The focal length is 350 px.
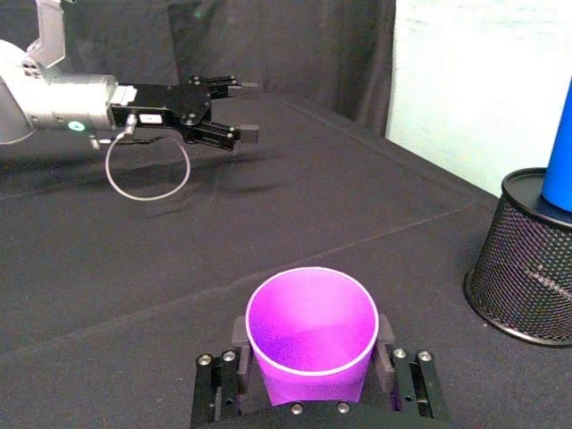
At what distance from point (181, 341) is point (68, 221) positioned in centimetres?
22.9

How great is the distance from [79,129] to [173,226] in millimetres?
138

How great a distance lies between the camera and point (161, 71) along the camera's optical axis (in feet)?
2.408

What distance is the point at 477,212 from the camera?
1.274 ft

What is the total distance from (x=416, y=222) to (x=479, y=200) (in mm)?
97

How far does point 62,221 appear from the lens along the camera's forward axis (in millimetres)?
386

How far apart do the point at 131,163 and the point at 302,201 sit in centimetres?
26.6

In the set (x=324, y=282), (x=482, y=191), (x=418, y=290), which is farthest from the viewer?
(x=482, y=191)

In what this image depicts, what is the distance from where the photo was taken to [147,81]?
2.402 ft

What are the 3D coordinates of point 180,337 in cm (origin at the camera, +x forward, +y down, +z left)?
(25.4, 8.8, 7.6)

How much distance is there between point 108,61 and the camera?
0.685 metres

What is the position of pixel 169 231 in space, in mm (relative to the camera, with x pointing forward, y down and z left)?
(366, 17, 120)

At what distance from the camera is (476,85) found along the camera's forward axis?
70.7cm

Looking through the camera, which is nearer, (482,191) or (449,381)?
(449,381)

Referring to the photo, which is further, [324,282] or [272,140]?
[272,140]

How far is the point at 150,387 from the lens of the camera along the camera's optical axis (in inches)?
8.72

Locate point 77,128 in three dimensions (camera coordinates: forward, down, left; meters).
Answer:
(0.356, -0.089, 0.212)

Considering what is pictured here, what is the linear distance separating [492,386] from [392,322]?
0.072 meters

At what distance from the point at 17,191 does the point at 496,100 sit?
80.8 centimetres

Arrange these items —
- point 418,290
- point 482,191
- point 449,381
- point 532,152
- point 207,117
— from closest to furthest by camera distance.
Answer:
point 449,381, point 418,290, point 207,117, point 482,191, point 532,152

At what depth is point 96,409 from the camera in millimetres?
210

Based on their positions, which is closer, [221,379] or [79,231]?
[221,379]

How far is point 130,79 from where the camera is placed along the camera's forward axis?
28.25 inches
